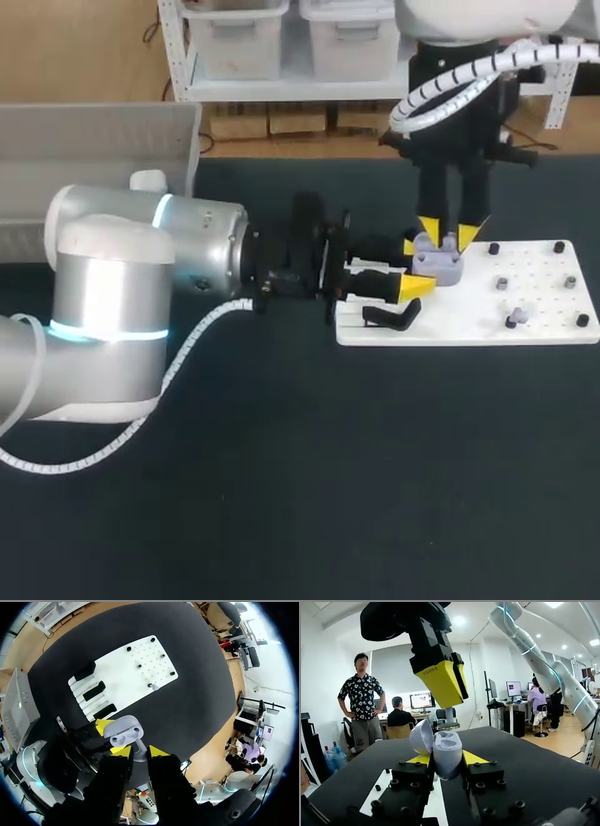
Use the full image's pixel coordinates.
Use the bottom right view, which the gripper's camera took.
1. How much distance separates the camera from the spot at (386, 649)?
2.56 meters
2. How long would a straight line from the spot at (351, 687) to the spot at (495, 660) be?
2.99 meters
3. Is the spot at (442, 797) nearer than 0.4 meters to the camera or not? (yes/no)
yes
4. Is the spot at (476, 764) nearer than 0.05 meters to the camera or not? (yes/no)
no
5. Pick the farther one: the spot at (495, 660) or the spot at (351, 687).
the spot at (495, 660)
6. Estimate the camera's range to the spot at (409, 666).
2.69 meters
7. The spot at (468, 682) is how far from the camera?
2.94 meters
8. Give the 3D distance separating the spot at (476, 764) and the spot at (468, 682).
3.00 meters
